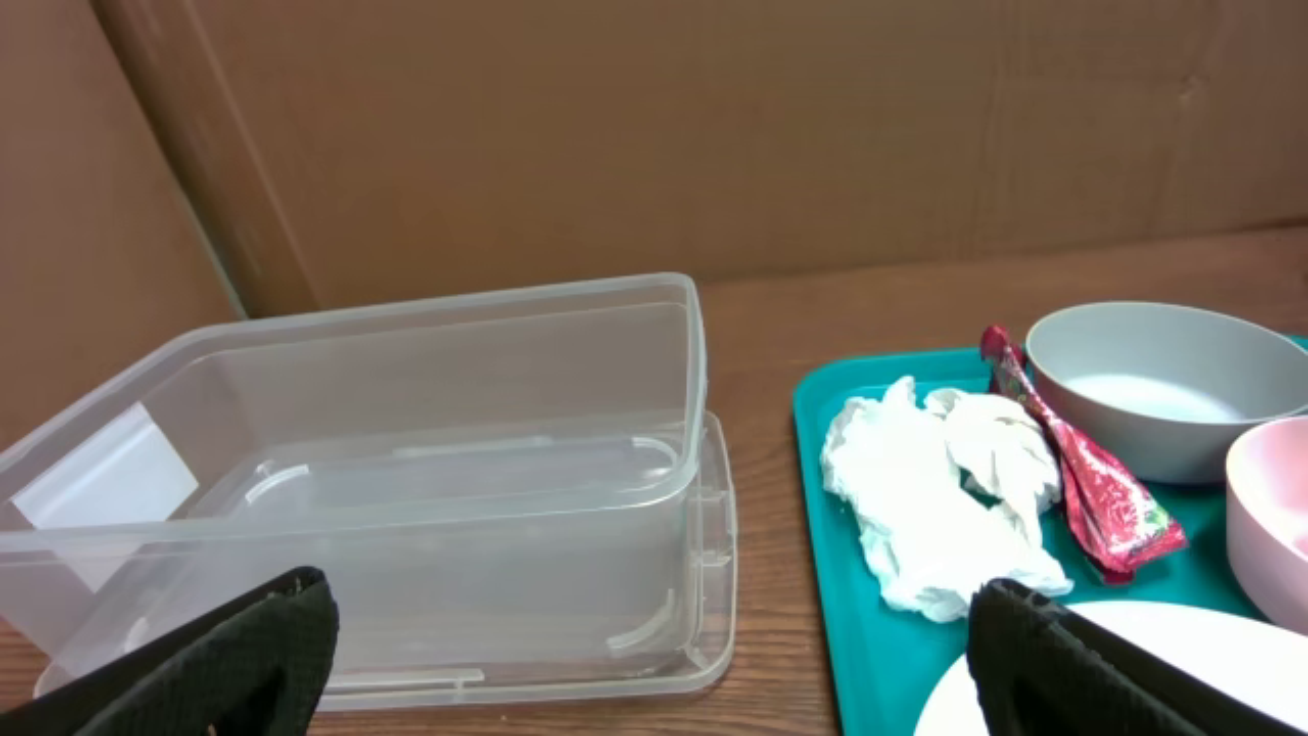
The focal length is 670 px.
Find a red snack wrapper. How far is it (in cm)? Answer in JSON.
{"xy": [1129, 532], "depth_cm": 27.2}
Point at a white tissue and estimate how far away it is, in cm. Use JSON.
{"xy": [943, 544], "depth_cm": 28.1}
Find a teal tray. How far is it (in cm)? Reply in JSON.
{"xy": [892, 651], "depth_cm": 26.2}
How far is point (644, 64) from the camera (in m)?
0.53
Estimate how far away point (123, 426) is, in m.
0.35
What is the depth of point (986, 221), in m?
0.57
